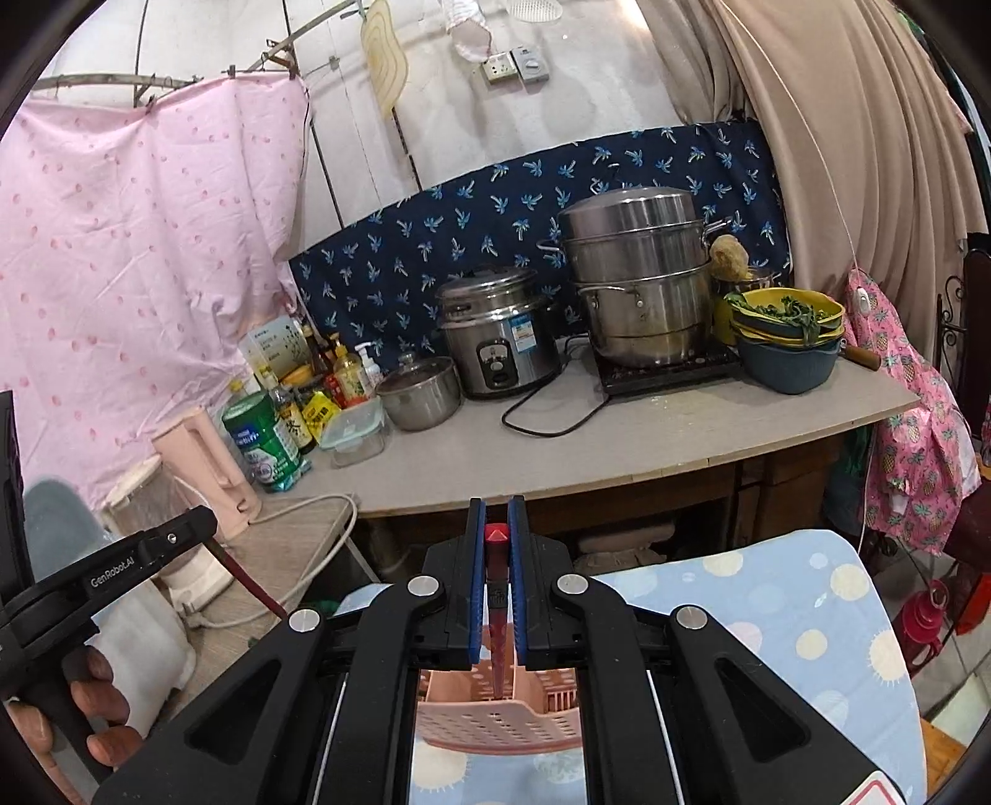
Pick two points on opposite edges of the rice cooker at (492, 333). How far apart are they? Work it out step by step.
Real size ~ 22.6 cm
Opposite edges: (449, 349), (548, 314)
Size in the image = sqrt((548 - 449)**2 + (349 - 314)**2) = 105 px
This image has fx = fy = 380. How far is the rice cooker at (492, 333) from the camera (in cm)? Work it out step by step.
Distance from the camera = focal length * real size / size in the image = 380 * 22.6 / 105 = 81.8 cm
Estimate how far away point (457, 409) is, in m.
0.858
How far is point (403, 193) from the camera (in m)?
0.986
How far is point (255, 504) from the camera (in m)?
0.633
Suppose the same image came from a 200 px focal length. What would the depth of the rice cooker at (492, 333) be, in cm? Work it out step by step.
Distance from the camera = focal length * real size / size in the image = 200 * 22.6 / 105 = 43.0 cm
